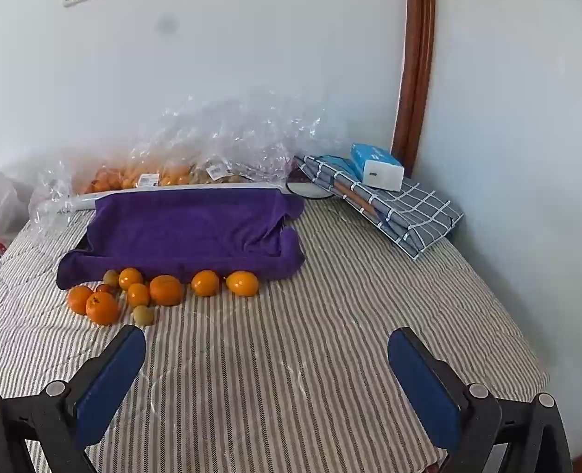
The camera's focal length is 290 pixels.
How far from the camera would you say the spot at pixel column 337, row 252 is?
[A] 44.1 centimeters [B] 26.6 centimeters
[A]
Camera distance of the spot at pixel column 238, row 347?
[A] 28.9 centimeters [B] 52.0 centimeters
[A]
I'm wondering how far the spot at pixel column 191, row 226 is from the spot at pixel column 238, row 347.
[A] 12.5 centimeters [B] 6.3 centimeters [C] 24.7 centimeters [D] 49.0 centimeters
[C]
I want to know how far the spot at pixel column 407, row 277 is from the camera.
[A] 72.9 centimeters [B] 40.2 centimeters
[B]
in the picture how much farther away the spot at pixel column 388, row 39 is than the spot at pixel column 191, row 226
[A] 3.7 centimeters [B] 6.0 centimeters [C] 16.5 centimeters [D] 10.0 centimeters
[D]
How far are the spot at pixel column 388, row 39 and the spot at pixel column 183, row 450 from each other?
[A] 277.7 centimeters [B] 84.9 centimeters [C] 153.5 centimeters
[B]
